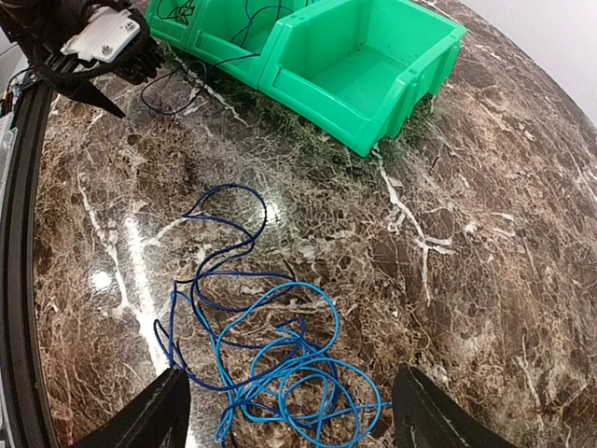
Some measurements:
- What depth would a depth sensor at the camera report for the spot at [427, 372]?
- 18.9 centimetres
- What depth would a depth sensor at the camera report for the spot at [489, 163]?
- 26.4 centimetres
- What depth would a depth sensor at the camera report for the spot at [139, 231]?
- 24.5 centimetres
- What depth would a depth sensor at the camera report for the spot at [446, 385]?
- 18.4 centimetres
